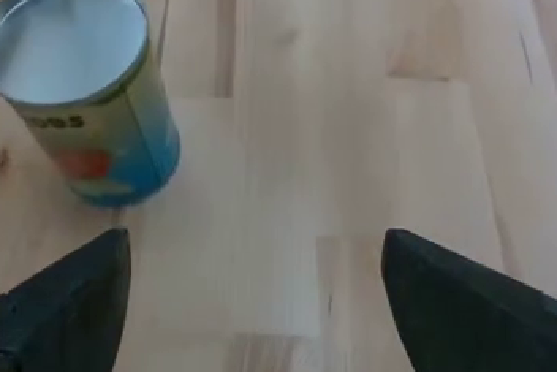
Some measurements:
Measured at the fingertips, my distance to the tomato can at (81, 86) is 10.9 cm.
